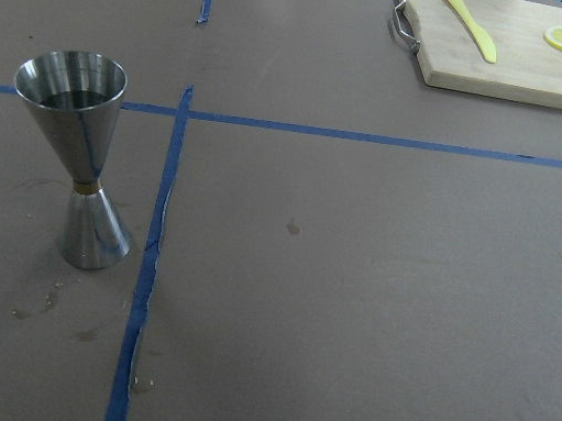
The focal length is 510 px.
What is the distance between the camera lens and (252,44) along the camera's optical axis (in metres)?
0.514

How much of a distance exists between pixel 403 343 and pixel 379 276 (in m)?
0.049

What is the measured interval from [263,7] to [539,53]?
1.035ft

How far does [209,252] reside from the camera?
0.325 meters

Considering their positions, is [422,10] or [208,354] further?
[422,10]

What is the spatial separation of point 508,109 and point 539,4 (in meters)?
0.267

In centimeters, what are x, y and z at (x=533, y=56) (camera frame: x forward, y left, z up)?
(56.7, -28.1, 17.1)

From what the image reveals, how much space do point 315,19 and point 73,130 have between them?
0.416m

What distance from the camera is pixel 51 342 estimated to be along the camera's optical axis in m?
0.266

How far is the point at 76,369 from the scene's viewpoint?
25.8cm

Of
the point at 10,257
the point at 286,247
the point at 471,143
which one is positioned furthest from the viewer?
the point at 471,143

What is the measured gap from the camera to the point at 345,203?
1.237 feet

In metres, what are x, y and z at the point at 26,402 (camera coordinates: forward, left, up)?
(0.243, 0.121, -0.092)

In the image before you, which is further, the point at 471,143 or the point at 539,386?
the point at 471,143

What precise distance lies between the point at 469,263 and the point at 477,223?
44 mm

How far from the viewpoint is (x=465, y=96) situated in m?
0.517

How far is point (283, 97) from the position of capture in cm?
46.0

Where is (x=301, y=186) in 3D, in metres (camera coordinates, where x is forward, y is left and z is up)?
(0.382, -0.016, 0.018)

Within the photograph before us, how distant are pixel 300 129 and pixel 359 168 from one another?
62 millimetres

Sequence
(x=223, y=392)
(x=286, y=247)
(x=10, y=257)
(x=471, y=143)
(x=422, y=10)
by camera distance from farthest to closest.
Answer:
(x=422, y=10) → (x=471, y=143) → (x=286, y=247) → (x=10, y=257) → (x=223, y=392)

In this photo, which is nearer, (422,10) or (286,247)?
(286,247)

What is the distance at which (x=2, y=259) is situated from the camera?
29.5cm

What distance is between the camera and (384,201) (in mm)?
386
